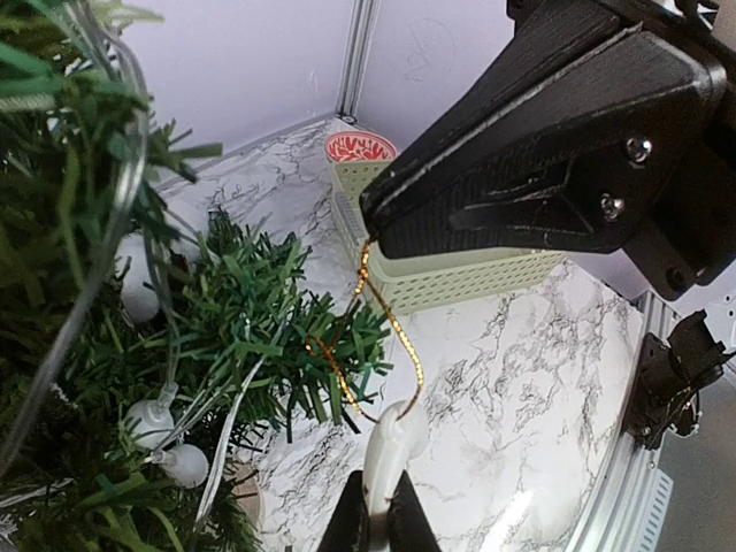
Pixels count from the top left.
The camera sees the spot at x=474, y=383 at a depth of 41 cm.
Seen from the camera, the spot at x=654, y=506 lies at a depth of 34 cm.
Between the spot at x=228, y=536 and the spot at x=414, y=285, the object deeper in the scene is the spot at x=414, y=285.
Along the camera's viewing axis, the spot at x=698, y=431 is 41 cm out.
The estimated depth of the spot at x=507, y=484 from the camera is 34 cm.
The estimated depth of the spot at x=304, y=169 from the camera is 61 cm.
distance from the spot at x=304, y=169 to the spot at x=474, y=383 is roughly 42 cm
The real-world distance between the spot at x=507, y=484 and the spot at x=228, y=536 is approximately 30 cm.
